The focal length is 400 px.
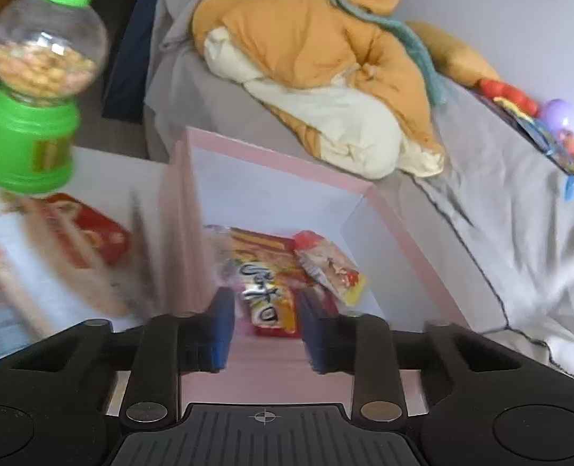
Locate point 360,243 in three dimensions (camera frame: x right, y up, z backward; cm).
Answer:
(7.2, -1.1, -38.9)

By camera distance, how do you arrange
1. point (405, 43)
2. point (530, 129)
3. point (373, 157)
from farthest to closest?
point (405, 43) → point (530, 129) → point (373, 157)

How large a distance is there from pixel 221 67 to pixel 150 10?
1.892 feet

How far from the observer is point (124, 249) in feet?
0.80

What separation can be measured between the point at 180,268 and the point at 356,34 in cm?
100.1

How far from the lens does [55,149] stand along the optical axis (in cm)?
25.0

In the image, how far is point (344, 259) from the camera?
349 millimetres

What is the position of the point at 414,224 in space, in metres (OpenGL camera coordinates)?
(0.246, 0.013, -0.743)

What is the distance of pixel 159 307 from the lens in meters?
0.23

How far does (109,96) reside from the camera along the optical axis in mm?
1374

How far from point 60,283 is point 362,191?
0.31 metres

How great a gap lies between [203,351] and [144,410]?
0.03 meters

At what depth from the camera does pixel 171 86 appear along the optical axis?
1037 millimetres

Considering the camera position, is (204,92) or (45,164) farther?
(204,92)

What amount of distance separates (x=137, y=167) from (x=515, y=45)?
128.8cm

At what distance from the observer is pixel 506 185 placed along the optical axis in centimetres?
87.6

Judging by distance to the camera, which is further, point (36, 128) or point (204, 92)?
point (204, 92)

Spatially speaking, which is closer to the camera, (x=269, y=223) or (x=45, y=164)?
(x=45, y=164)

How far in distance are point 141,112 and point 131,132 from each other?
0.10 metres

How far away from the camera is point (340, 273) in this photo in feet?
1.07

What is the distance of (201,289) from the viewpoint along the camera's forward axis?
185mm

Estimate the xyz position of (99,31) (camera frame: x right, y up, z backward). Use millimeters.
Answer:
(-129, 138, -228)

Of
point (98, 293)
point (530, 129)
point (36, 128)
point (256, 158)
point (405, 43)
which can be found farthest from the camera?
point (405, 43)
